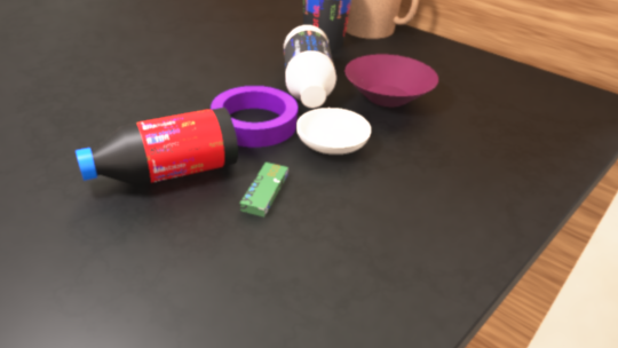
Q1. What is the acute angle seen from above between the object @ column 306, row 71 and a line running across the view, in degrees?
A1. 86°

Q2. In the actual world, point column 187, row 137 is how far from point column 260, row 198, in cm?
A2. 9.4cm

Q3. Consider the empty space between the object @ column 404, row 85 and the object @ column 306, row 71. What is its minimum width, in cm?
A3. 1.4cm

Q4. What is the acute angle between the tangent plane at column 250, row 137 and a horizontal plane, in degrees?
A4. 90°

